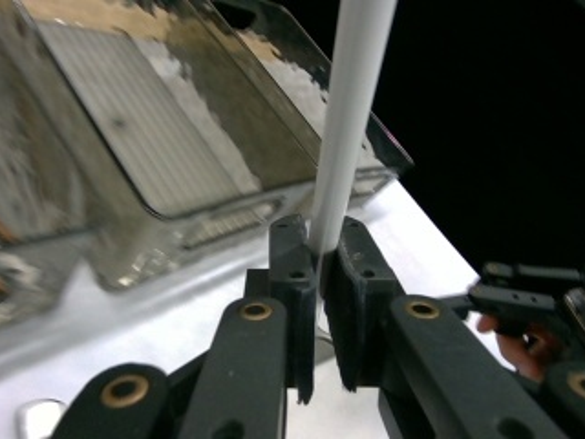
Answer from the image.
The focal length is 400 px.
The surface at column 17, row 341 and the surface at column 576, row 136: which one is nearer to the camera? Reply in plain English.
The surface at column 17, row 341, by the look of it.
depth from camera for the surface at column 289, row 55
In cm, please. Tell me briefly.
Approximately 50.2 cm.
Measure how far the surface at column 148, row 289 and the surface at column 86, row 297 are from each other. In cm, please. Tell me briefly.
~3.6 cm
